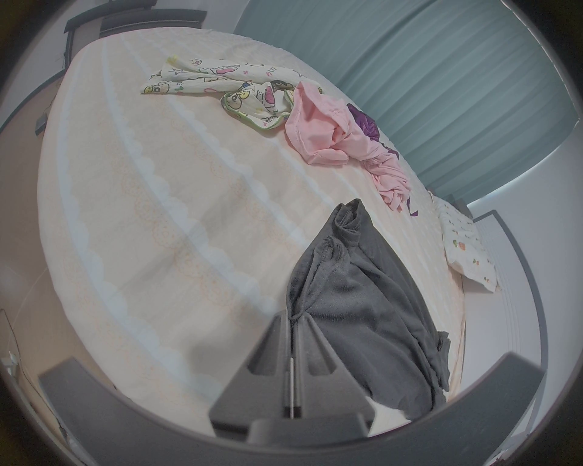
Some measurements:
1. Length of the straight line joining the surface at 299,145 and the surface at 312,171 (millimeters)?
roughly 42 mm
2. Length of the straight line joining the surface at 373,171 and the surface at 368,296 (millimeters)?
roughly 312 mm
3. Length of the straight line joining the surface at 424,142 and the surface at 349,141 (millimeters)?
roughly 1391 mm
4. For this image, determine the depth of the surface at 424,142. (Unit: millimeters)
954 mm or so.
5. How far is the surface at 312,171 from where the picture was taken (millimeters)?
Depth: 221 mm.
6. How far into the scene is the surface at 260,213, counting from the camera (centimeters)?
Estimated at 15.3 cm.
